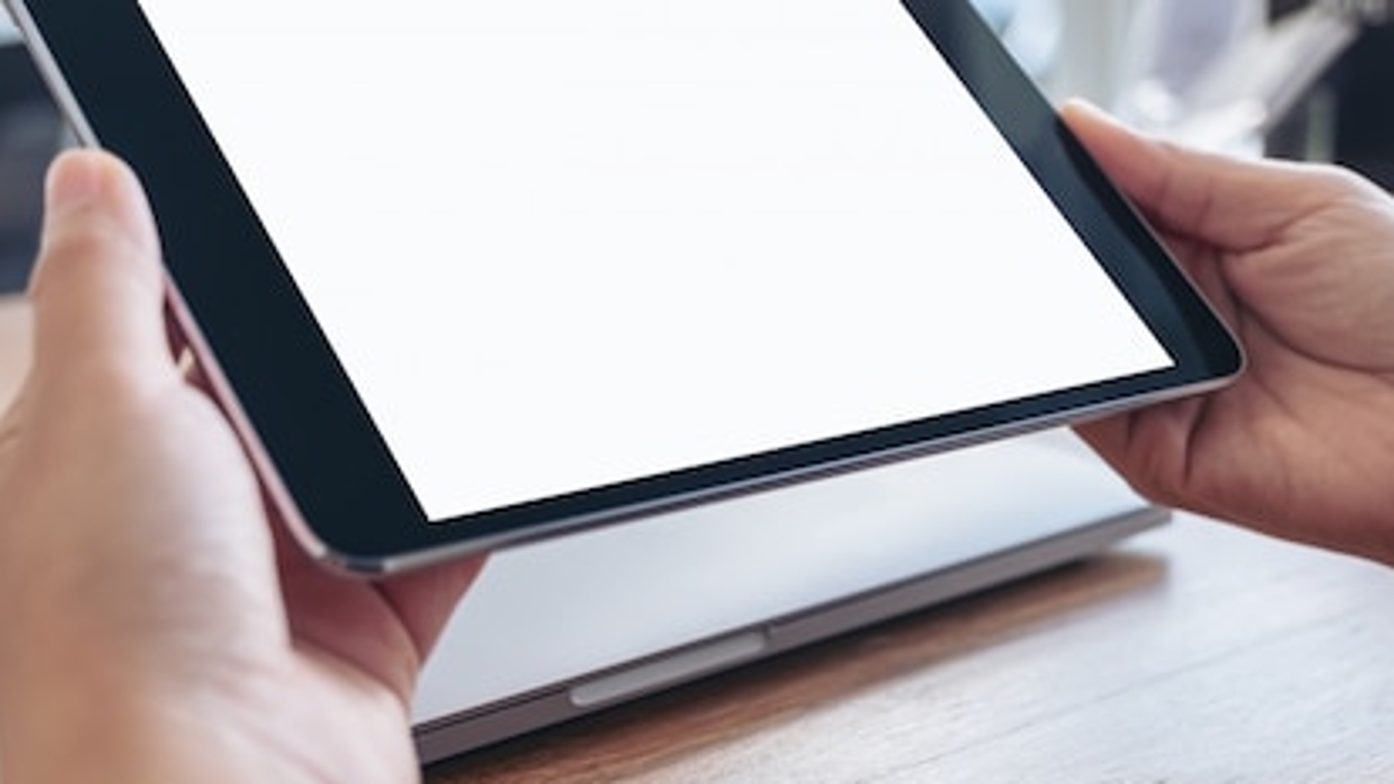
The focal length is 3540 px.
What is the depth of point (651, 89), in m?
0.575
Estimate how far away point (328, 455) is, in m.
0.501
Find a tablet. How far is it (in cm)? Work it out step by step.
Location: (590, 213)
Edge pixels: (65, 112), (1227, 334)
Apparent size = √((1227 - 65)² + (334 - 112)²) = 1183 px
Actual size ≈ 18.5 cm
Distance from the camera = focal length · actual size / apparent size = 3540 · 18.5 / 1183 = 55.4 cm
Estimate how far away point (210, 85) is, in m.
0.533
